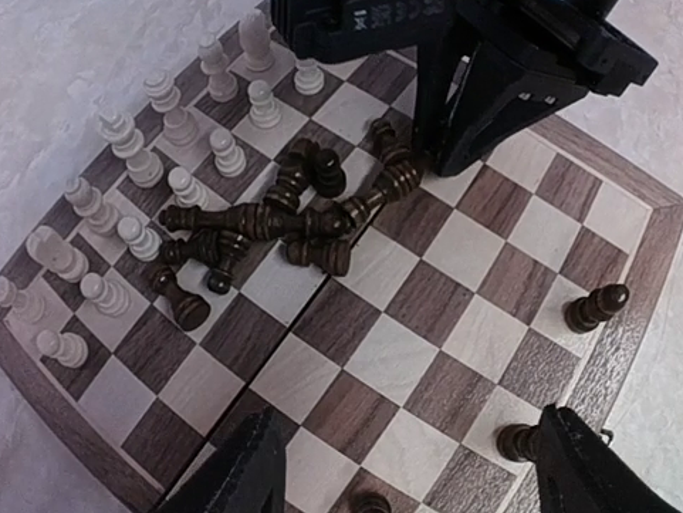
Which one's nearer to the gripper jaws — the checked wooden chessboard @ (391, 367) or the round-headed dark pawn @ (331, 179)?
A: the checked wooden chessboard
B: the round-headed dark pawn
A
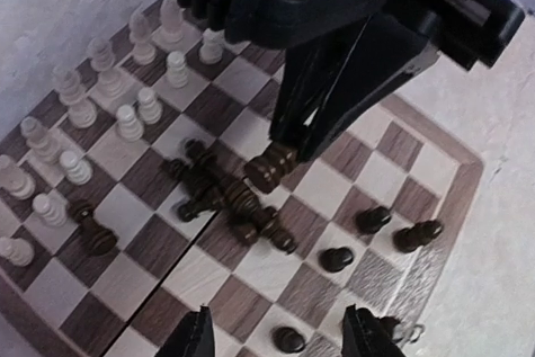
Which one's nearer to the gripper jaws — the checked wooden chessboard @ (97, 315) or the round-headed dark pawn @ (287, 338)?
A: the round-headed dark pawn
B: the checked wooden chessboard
A
